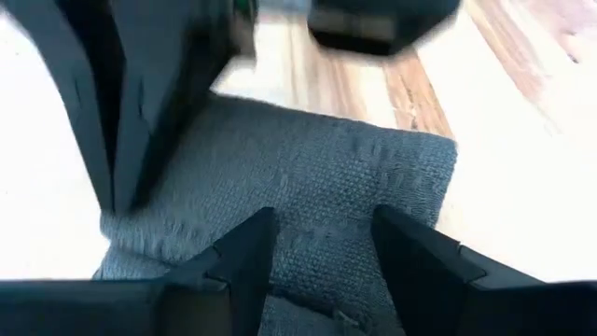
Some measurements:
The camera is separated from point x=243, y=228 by 84 mm.
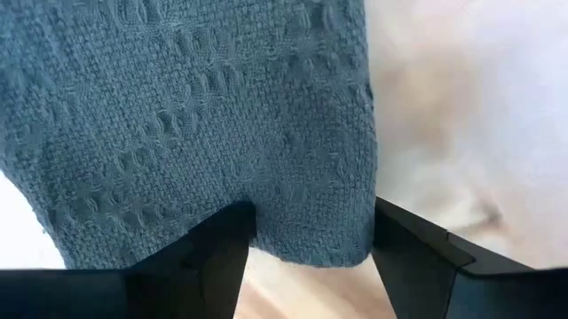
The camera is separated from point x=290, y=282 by 129 mm.
